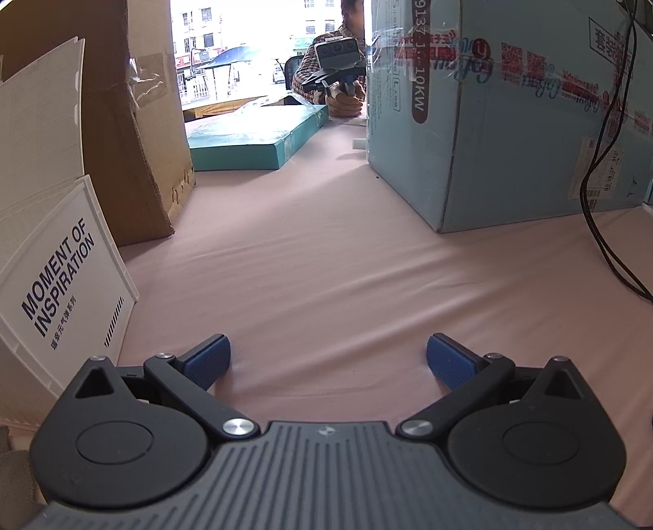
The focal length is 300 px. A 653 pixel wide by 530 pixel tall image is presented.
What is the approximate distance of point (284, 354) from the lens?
15.4cm

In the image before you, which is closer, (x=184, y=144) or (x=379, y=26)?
(x=379, y=26)

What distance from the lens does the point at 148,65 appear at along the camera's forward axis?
0.186m

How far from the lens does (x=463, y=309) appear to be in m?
0.174

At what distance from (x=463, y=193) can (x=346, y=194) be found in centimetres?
12.1

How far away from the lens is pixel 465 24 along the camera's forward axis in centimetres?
13.7

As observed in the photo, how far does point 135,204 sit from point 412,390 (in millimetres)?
250

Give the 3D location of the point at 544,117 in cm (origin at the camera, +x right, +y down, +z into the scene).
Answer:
(18.5, -12.6, 18.8)

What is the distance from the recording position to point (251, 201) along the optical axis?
0.982 feet

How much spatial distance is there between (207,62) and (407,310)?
12.475 ft

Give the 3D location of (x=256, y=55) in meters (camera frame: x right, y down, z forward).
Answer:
(-0.839, -2.489, 2.922)

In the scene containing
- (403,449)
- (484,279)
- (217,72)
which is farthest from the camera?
(217,72)

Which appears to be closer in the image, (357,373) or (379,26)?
(357,373)

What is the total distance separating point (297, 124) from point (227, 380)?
0.407 m

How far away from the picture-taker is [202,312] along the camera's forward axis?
0.591ft

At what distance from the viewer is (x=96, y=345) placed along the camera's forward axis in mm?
125

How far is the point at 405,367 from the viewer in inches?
5.71

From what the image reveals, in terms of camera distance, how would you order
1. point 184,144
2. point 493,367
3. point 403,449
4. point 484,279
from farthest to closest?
point 184,144
point 484,279
point 493,367
point 403,449

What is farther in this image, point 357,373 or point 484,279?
point 484,279

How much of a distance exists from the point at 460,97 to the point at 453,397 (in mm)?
187

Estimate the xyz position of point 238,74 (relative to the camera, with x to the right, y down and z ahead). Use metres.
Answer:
(-1.043, -2.267, 3.003)

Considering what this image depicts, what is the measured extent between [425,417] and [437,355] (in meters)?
0.074

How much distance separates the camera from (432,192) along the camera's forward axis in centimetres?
23.1
